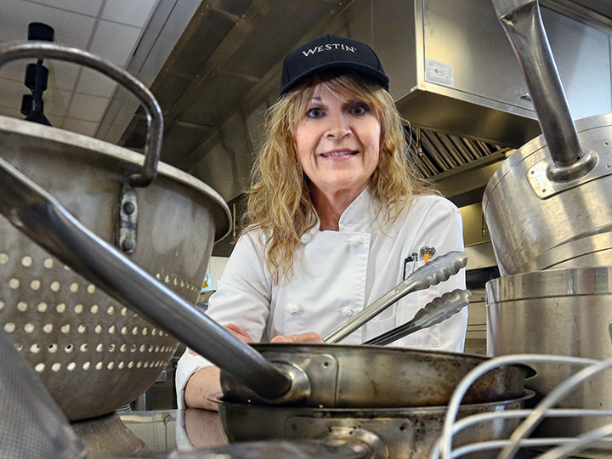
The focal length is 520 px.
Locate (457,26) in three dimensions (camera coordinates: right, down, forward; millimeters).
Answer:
(552, -737, 1869)

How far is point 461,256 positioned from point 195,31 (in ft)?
6.09

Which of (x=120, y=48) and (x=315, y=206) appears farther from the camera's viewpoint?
(x=120, y=48)

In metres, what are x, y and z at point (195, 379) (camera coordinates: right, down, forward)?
(-0.14, 0.19, 0.66)

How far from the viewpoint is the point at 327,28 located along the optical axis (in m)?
2.11

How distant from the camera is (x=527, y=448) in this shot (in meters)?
0.35

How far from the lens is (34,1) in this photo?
212 centimetres

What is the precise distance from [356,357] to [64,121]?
3.43 m

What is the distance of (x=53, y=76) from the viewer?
2.64 m

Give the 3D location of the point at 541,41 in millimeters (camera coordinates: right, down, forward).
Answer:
(160, -128, 346)

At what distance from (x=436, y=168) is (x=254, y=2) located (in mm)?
1106

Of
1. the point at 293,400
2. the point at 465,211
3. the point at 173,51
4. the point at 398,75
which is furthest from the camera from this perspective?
the point at 465,211

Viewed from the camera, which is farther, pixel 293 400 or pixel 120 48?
pixel 120 48

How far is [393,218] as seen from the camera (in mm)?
939

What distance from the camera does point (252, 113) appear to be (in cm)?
264

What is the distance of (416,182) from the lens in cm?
107

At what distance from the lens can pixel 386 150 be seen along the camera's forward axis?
983 mm

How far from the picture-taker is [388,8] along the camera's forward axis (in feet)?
6.09

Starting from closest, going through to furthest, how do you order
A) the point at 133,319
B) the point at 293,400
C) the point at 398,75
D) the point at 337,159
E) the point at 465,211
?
the point at 293,400 < the point at 133,319 < the point at 337,159 < the point at 398,75 < the point at 465,211

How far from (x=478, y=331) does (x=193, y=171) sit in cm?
203

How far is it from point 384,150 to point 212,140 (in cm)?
224

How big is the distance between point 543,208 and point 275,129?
2.16 feet

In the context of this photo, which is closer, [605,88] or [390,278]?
[390,278]
